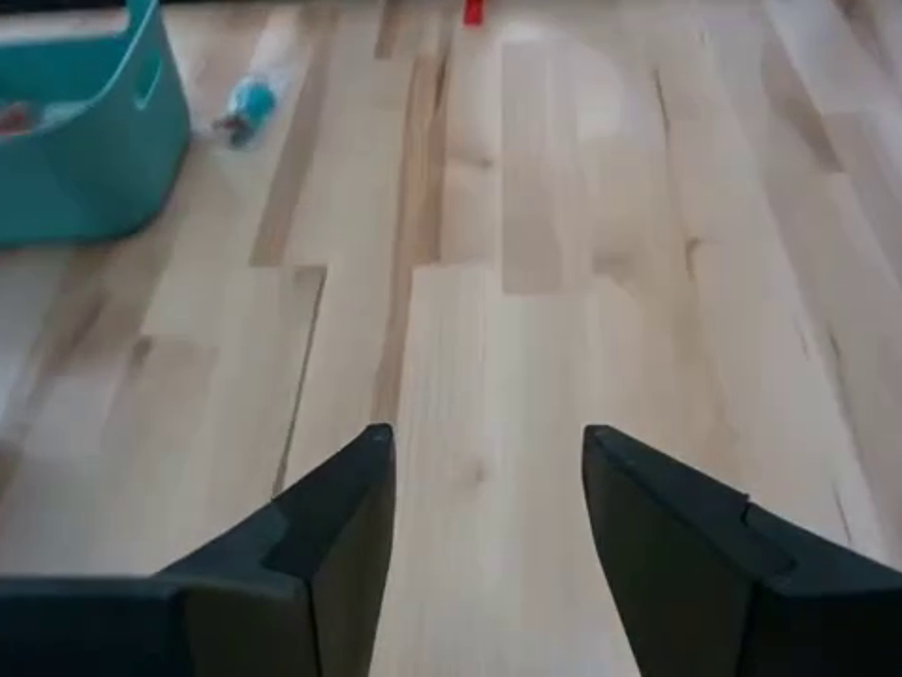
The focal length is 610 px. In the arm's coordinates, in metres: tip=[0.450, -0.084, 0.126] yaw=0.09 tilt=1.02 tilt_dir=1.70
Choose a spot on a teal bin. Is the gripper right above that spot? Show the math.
Teal bin: at (64, 181)
Spot straight below the gripper: (490, 627)
Error right in the picture ≈ -0.191 m
Error up in the picture ≈ 0.186 m
Picture right, in the arm's axes = (cos(yaw), sin(yaw)) = (cos(0.09), sin(0.09)) = (0.996, 0.090)
Picture up, in the arm's axes = (-sin(yaw), cos(yaw)) = (-0.090, 0.996)
Move = error right * picture right + error up * picture up = -0.191 * (0.996, 0.090) + 0.186 * (-0.090, 0.996) = (-0.207, 0.168) m
Goal = tip + move = (0.450, -0.084) + (-0.207, 0.168) = (0.243, 0.084) m
Length of the move = sqrt((-0.207)^2 + 0.168^2) = 0.267 m
Lined up (within 0.02 m)? 0.267 >= 0.02, so no
